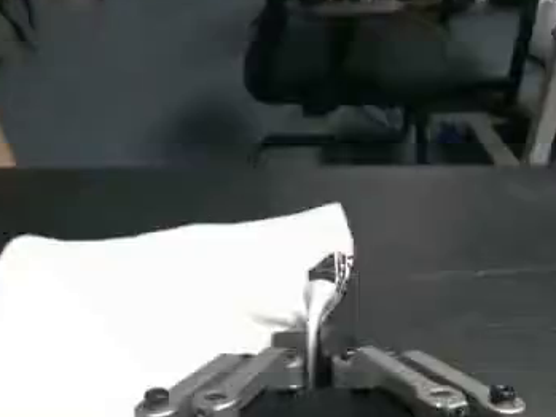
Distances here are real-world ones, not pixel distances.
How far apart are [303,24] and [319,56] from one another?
3.41 inches

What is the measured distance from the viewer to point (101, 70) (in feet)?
8.981

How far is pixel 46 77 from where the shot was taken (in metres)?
2.693

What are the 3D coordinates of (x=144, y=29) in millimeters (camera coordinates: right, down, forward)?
(-826, -1104, 3225)

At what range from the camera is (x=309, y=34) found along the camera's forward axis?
4.224ft

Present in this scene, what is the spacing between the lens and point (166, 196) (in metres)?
0.316

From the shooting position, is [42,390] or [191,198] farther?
[191,198]

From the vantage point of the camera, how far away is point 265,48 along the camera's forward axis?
1.392 metres

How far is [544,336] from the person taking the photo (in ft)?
0.710

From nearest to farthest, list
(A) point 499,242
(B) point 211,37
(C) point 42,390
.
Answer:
(C) point 42,390 < (A) point 499,242 < (B) point 211,37

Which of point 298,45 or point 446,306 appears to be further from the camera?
point 298,45

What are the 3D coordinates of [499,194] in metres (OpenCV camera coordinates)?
(0.128, -0.008, 0.298)

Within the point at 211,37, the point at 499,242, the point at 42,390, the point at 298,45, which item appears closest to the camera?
the point at 42,390

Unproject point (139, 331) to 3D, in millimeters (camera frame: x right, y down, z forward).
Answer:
(-62, 55, 231)

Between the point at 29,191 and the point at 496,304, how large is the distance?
27.9 cm

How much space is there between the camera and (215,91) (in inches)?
97.47

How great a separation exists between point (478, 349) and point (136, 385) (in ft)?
0.463

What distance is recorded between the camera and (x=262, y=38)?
1.398 m

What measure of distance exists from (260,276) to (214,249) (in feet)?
0.104

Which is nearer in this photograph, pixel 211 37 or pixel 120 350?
pixel 120 350

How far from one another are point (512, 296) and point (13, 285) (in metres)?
0.236

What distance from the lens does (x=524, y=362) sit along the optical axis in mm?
207
